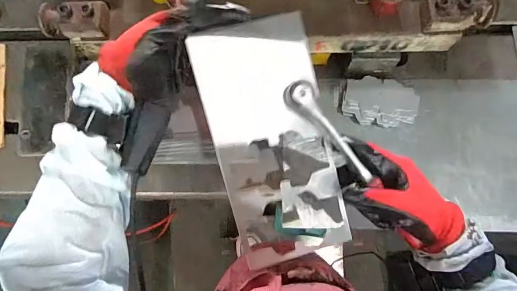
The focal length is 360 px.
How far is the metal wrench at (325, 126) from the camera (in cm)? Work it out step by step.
Opposite edges: (285, 88), (373, 177)
Actual size parallel to the image plane: about 13.0 cm
Size in pixels = sqrt((373 - 285)^2 + (177 - 88)^2) = 125 px
Distance from the camera = focal length * actual size / size in pixels = 360 * 13.0 / 125 = 37.4 cm
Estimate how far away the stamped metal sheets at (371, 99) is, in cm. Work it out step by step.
Opposite edges: (333, 97), (418, 107)
Actual size parallel to the image plane: about 14.5 cm
Size in pixels = sqrt((418 - 333)^2 + (107 - 97)^2) = 86 px
Distance from the camera = focal length * actual size / size in pixels = 360 * 14.5 / 86 = 60.7 cm
